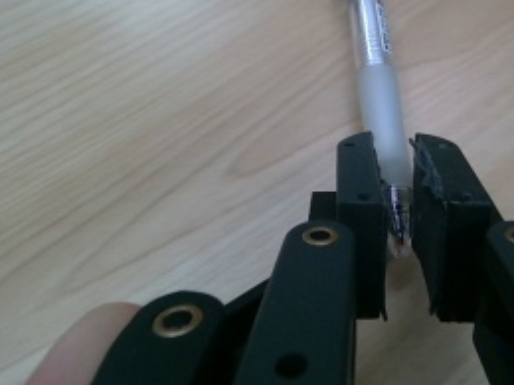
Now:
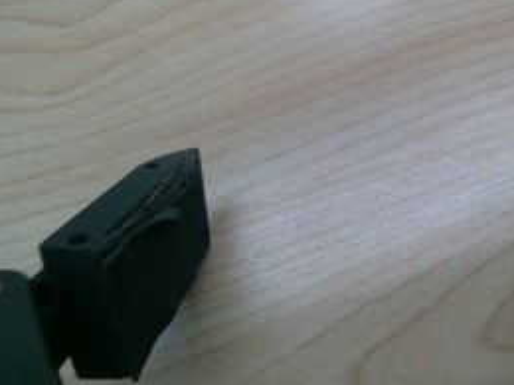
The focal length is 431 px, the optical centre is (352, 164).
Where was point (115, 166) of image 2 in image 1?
out of view
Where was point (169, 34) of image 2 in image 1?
out of view
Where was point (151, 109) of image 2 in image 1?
out of view
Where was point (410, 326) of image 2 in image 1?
out of view
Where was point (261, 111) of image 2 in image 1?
out of view
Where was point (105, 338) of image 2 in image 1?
on the gripper
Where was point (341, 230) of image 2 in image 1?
out of view
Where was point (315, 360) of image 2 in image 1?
out of view
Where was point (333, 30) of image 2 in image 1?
out of view
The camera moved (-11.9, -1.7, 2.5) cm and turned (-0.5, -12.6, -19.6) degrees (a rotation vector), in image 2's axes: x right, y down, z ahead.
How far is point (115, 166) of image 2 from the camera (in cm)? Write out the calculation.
In image 1: out of view, so can't triangulate
Estimated depth: about 10.8 cm
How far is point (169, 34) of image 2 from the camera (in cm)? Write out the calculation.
In image 1: out of view, so can't triangulate
Estimated depth: about 12.6 cm
